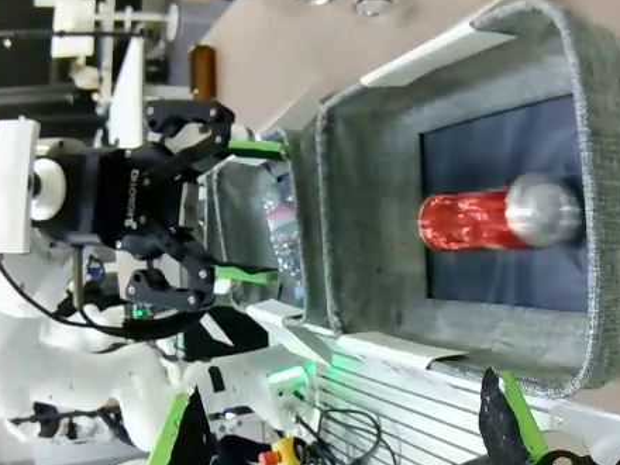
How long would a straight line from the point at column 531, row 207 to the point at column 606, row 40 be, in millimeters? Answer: 119 mm
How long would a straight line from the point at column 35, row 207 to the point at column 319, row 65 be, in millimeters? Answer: 464 mm
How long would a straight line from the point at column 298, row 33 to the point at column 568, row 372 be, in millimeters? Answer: 600 mm
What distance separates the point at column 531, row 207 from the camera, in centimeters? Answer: 31.4 cm
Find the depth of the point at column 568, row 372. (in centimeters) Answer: 29.6 cm
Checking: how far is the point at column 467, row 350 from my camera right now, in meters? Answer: 0.388 m
